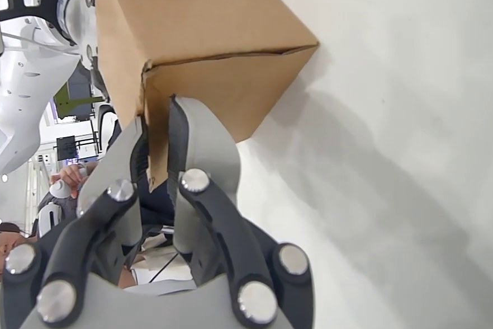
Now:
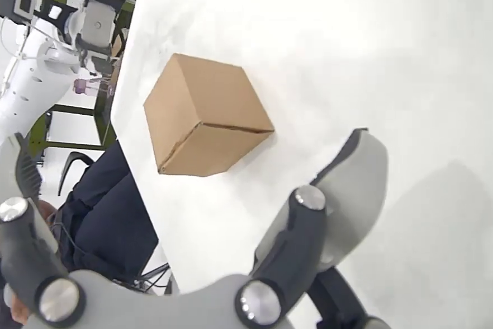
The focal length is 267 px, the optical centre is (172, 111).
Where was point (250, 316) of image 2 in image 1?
on the gripper
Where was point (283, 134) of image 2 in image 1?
[336, 58]
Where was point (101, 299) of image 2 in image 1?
on the gripper
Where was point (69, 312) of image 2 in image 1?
on the gripper
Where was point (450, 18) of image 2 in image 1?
out of view
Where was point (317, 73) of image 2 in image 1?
out of view
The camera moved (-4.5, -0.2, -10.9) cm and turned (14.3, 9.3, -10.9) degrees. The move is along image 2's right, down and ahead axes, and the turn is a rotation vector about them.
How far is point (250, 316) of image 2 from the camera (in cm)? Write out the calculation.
In image 1: it moves with the camera, so can't triangulate
Estimated depth ≈ 5.0 cm
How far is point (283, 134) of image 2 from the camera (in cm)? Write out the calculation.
In image 1: (336, 58)
Lens distortion: too large to triangulate
Estimated depth ≈ 22.6 cm
